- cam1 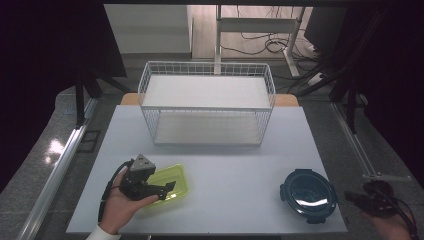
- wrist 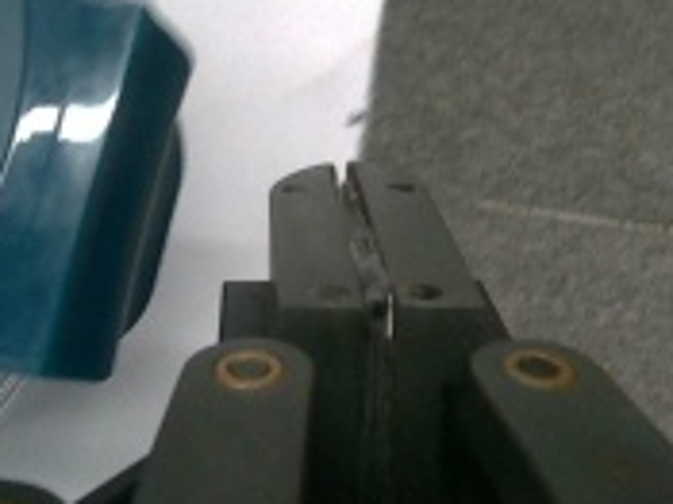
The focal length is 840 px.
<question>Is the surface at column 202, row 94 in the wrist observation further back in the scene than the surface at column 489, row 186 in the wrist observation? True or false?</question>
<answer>False</answer>
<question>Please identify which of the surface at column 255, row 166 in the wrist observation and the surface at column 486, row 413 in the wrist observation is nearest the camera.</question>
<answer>The surface at column 486, row 413 in the wrist observation</answer>
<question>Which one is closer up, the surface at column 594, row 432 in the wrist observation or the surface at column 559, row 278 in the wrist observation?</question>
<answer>The surface at column 594, row 432 in the wrist observation</answer>
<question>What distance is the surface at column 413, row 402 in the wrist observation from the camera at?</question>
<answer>Approx. 8.1cm</answer>
